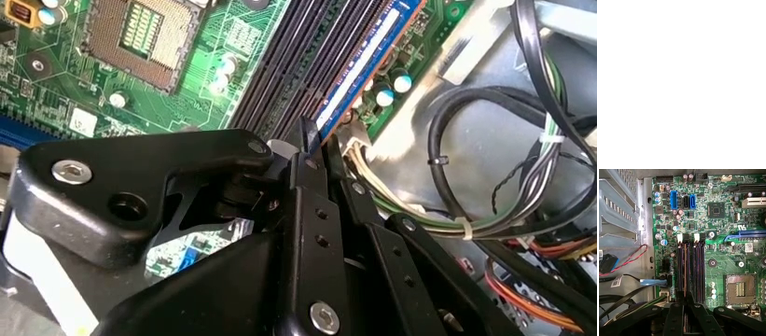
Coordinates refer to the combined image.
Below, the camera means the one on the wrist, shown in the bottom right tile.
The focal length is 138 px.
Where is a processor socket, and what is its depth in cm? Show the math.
Position in the image: (740, 289)
Endpoints: (725, 289), (755, 289)
Size in pixels = 755 - 725 = 30 px
Physical size ≈ 4.2 cm
Distance from the camera = focal length · physical size / size in pixels = 138 · 4.2 / 30 = 19.3 cm
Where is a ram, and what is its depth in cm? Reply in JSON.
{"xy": [685, 269], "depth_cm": 17.5}
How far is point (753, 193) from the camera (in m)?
0.182
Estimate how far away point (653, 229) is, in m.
0.187
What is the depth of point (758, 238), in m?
0.190
